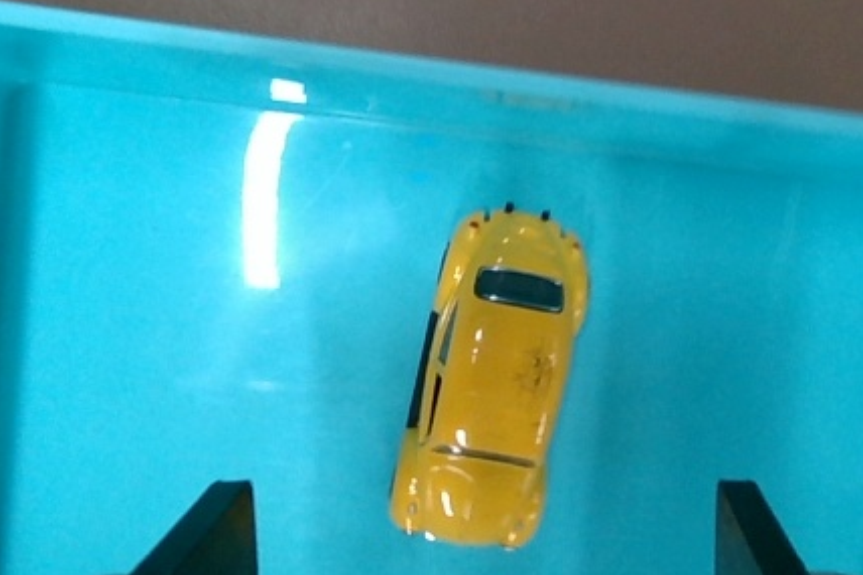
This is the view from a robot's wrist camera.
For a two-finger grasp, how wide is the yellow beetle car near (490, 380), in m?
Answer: The yellow beetle car near (490, 380): about 0.040 m.
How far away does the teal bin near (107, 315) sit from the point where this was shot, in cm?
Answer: The teal bin near (107, 315) sits about 24.2 cm away.
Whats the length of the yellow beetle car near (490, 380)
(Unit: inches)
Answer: Around 3.7 in long.
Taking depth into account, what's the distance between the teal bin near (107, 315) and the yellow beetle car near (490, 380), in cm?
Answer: Roughly 12.6 cm.
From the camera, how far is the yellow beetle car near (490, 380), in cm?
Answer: The camera is 21.2 cm from the yellow beetle car near (490, 380).
